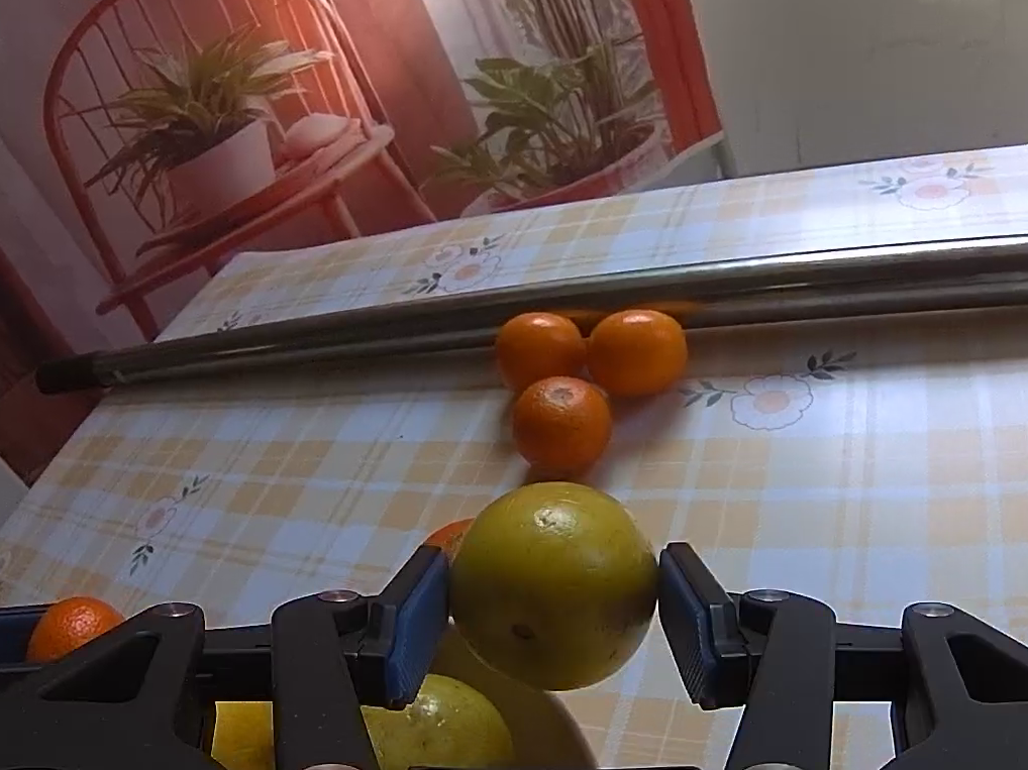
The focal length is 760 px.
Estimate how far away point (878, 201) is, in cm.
35.6
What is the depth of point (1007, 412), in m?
0.229
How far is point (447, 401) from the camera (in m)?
0.356
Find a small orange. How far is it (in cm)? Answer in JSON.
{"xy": [636, 347], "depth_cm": 29.2}
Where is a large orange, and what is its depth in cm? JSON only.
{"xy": [535, 347], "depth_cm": 31.4}
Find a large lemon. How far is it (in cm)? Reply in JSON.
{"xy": [551, 579], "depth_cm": 12.6}
